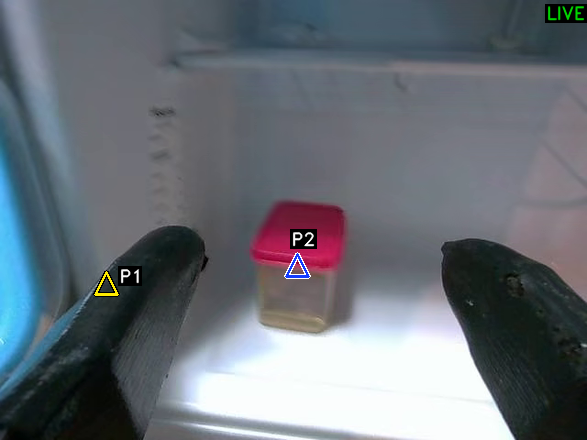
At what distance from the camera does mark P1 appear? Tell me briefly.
Somewhere near 6.6 centimeters.

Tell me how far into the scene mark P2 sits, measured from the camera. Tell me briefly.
Maybe 25.3 centimeters.

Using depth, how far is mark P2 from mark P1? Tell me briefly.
It comes to 19.1 centimeters.

